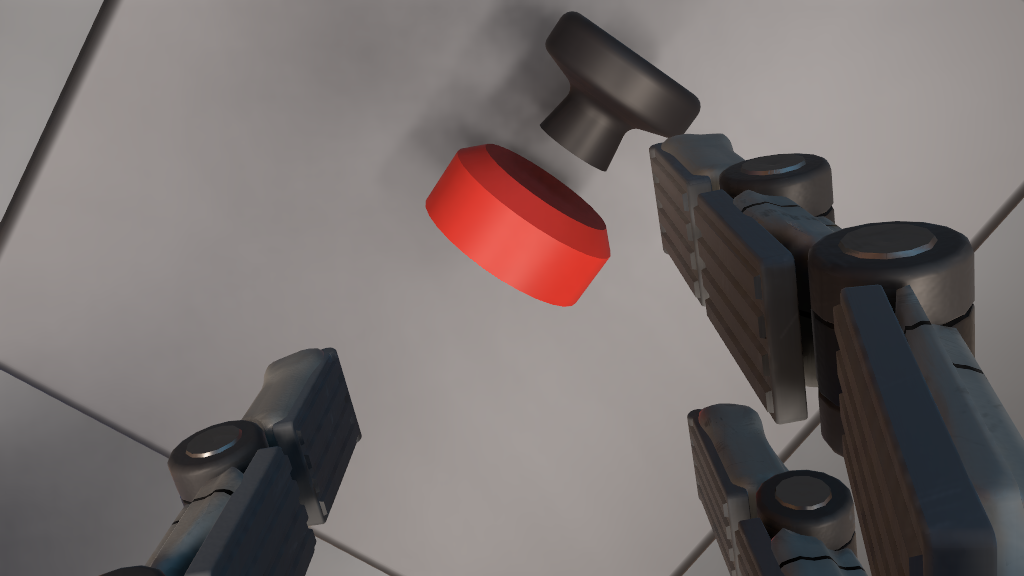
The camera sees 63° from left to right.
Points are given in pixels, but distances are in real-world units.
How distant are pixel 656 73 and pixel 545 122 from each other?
0.038 meters

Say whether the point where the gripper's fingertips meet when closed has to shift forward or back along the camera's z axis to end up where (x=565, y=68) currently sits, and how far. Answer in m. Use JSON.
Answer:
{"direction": "forward", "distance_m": 0.083}

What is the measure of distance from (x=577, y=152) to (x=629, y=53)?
32 mm

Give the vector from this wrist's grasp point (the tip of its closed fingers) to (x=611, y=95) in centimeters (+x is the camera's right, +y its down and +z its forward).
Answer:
(2.7, -7.2, 7.5)

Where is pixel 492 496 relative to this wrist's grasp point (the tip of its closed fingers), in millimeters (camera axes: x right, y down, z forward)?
(-7, 62, 190)

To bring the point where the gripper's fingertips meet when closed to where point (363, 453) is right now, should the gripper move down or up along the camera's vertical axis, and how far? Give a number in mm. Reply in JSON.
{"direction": "down", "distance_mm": 44}

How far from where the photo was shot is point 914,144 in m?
0.285

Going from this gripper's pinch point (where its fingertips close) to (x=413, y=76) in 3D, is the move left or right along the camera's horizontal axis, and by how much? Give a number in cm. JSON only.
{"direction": "left", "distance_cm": 3.2}

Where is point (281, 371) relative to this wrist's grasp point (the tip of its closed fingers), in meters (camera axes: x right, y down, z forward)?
(-0.042, -0.006, 0.007)

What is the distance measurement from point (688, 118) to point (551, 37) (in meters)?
0.044

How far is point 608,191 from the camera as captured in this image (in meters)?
0.291

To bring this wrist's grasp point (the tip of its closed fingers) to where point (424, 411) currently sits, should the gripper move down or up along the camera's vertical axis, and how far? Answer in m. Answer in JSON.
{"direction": "down", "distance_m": 0.026}

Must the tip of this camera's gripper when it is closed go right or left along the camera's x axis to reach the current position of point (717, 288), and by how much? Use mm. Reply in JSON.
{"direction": "right", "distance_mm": 27}

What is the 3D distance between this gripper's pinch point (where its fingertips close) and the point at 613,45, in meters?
0.114

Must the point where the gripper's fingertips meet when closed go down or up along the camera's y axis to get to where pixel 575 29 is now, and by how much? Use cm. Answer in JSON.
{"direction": "up", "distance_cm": 9.0}

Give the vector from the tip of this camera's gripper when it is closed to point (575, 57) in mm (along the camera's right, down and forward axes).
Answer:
(17, -82, 77)

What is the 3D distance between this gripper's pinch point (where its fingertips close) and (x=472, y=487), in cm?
19.8

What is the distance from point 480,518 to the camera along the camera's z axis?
33.9cm

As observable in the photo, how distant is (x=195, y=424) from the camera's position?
0.325 meters

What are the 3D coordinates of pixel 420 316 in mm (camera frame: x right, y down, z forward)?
(-34, 10, 308)
